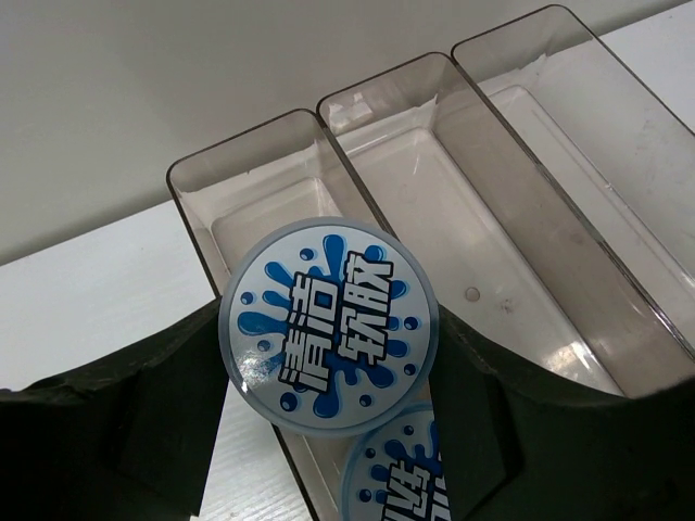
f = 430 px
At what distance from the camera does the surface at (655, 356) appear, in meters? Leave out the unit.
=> 0.185
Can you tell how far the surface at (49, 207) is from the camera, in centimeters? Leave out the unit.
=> 23.2
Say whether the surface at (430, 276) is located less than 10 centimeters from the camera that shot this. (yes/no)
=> no
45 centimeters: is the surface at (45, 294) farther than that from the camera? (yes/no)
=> no
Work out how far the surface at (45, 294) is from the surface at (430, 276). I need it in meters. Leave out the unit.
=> 0.220
